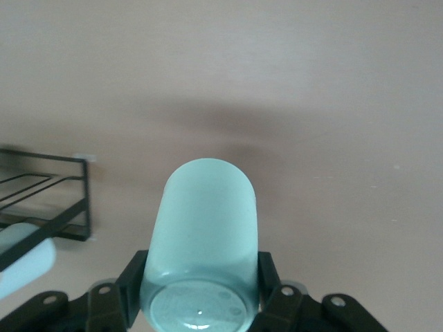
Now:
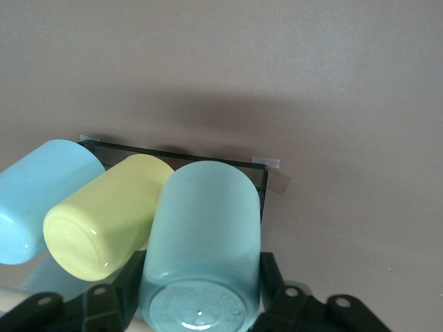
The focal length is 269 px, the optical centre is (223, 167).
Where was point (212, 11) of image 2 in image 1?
[26, 43]
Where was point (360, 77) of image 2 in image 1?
[137, 94]
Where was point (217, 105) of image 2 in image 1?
[42, 113]
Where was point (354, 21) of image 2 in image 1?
[124, 54]
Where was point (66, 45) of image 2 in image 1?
out of view
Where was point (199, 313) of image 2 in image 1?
moved
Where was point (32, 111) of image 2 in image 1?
out of view
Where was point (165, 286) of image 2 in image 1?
moved
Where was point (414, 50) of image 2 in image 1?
[168, 76]
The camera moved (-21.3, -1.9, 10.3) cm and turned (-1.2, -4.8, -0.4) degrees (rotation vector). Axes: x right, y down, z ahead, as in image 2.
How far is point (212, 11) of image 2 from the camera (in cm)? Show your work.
Match in image 1: (26, 43)
Lens distortion: small
Corrected for the turn = (26, 43) rotated by (1.2, 4.8, 0.4) degrees = (58, 42)
Disparity in x = 58 − 212 = -154 px
Pixels from centre = 58 − 223 = -165 px
Depth = (focal length × move right − pixels from centre × move ahead) ÷ disparity = (269 × (-21.3) − (-165) × 10.3) ÷ (-154) = (-5729.7 − (-1699.5)) ÷ (-154) = -4030.2 ÷ (-154) = 26.2 cm
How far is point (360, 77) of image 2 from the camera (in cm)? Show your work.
Match in image 1: (137, 94)
Lens distortion: small
Corrected for the turn = (137, 94) rotated by (1.2, 4.8, 0.4) degrees = (161, 89)
Disparity in x = 161 − 360 = -199 px
Pixels from centre = 161 − 223 = -62 px
Depth = (focal length × move right − pixels from centre × move ahead) ÷ disparity = (269 × (-21.3) − (-62) × 10.3) ÷ (-199) = (-5729.7 − (-638.6)) ÷ (-199) = -5091.1 ÷ (-199) = 25.6 cm
